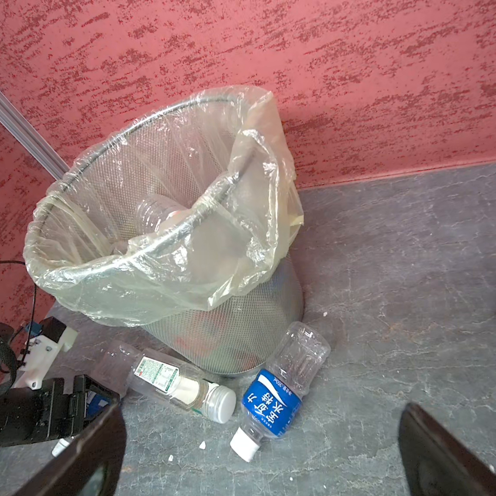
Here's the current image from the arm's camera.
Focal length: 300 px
### How wide do my fingers need to spread to hold the small bottle at (x=276, y=391) (centimeters)?
Approximately 5.9 cm.

### Please report the distance between the lens and the small bottle at (x=276, y=391). Use centimeters.
The depth is 34.3 cm.

